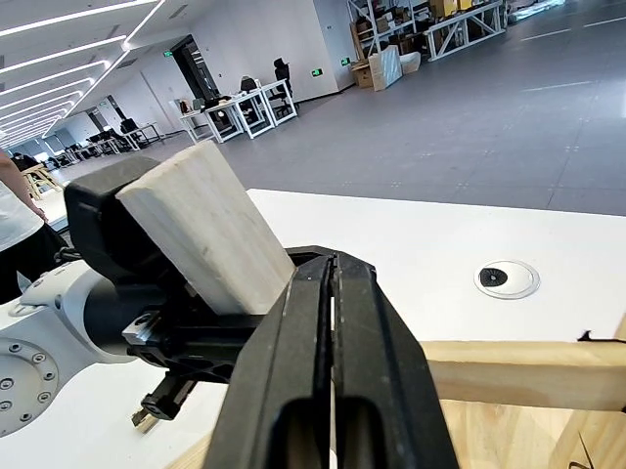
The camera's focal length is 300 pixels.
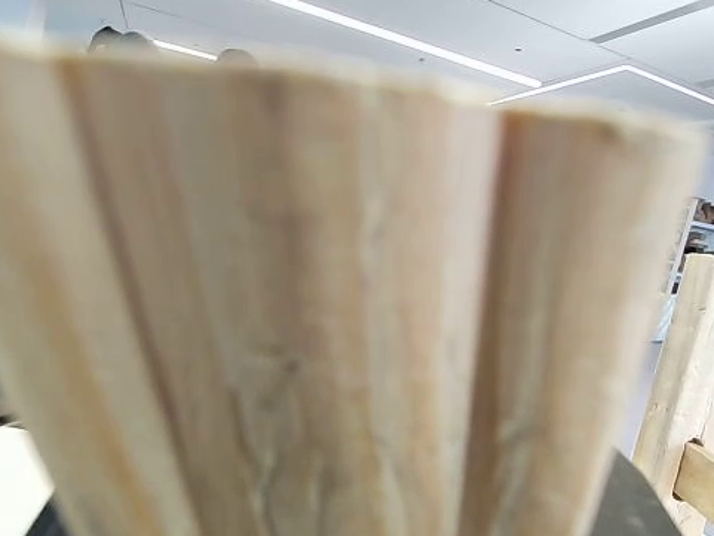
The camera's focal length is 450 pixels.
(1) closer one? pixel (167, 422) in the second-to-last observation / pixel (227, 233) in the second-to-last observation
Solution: pixel (227, 233) in the second-to-last observation
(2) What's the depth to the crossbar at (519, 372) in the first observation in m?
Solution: approx. 0.103 meters
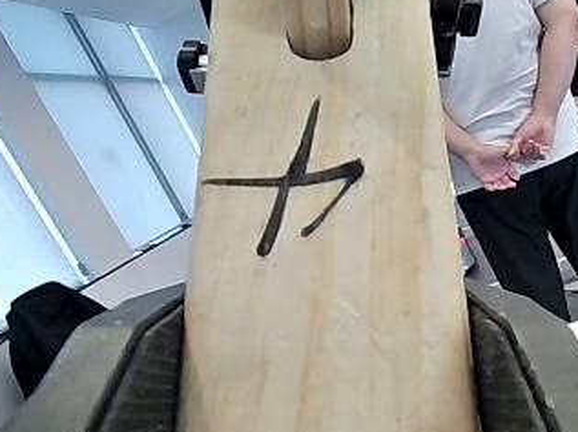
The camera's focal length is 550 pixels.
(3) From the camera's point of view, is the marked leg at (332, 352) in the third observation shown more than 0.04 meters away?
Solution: yes
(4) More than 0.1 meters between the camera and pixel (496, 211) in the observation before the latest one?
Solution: no
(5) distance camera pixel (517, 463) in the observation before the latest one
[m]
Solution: approx. 0.048 meters
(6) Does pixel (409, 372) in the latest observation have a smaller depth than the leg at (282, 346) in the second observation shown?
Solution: no
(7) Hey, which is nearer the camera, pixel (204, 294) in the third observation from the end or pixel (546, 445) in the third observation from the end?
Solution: pixel (204, 294) in the third observation from the end
